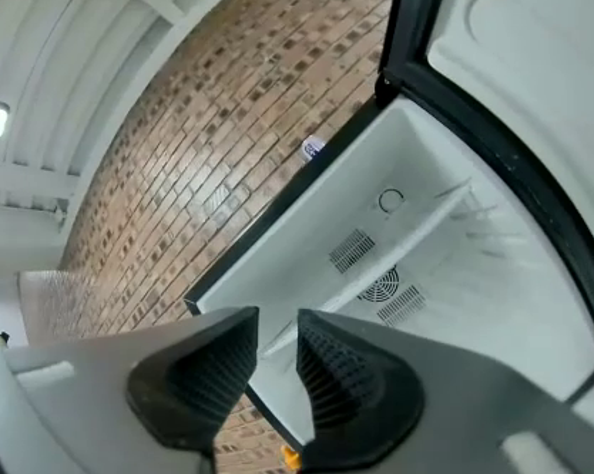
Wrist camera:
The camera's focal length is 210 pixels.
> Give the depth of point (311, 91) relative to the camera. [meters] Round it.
0.58 meters
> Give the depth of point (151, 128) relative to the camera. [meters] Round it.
0.82 meters
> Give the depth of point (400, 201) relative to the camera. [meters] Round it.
0.38 meters
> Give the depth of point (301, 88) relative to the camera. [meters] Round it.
0.58 meters
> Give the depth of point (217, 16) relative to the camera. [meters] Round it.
0.70 meters
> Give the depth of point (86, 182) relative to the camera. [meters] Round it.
1.07 meters
